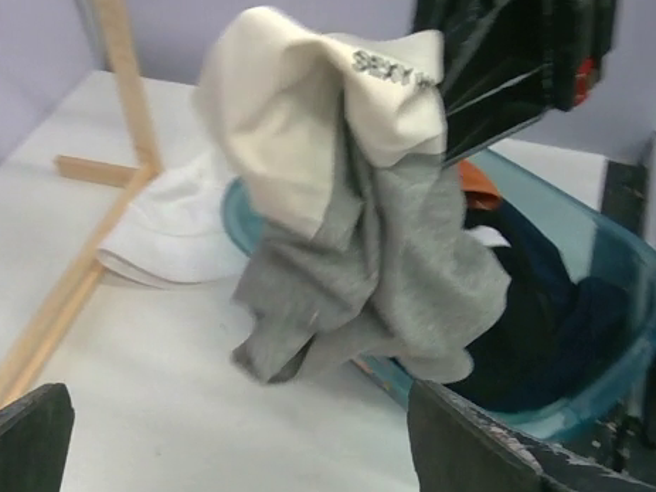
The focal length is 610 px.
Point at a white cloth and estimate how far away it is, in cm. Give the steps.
Location: (284, 71)
Endpoints: (228, 157), (419, 32)
Size in the image = sqrt((419 - 228)^2 + (157 - 32)^2) = 228 px
True size: about 8.5 cm
Distance = focal length * true size / size in the image = 610 * 8.5 / 228 = 22.7 cm
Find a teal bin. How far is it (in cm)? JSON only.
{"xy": [605, 253], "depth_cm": 51.8}
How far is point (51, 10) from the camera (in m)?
0.806
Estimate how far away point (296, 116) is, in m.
0.229
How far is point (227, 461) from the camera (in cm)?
51.4
